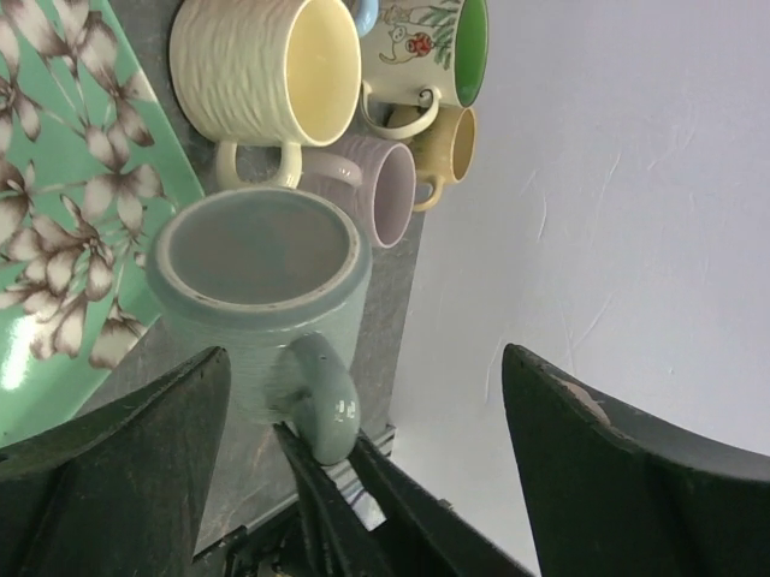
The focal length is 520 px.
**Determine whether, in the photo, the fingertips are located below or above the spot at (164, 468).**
Above.

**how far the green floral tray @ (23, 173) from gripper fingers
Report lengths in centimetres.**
About 20.9 centimetres.

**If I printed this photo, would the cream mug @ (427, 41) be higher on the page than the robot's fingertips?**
Yes.

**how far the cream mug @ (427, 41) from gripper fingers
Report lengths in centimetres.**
About 38.2 centimetres.

